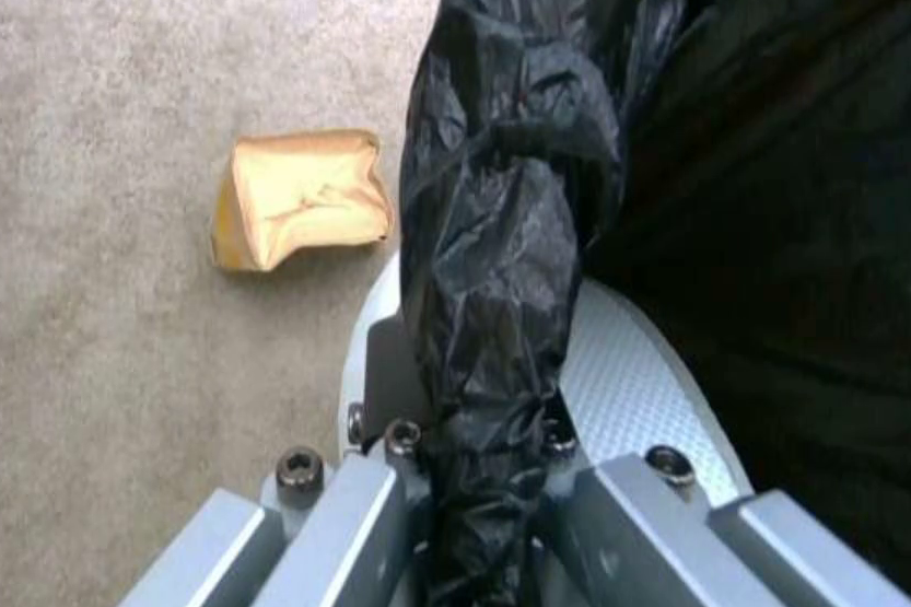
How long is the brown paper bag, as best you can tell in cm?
About 15.0 centimetres.

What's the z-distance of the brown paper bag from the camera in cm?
Estimated at 46.6 centimetres.

